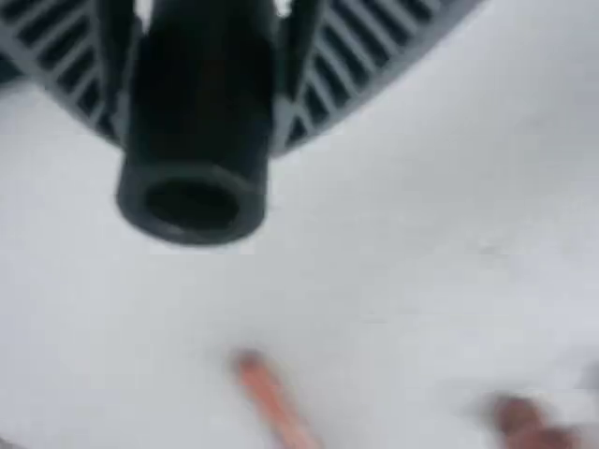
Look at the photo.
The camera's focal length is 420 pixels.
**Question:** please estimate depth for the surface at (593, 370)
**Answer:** The estimated depth of the surface at (593, 370) from the camera is 8.2 in.

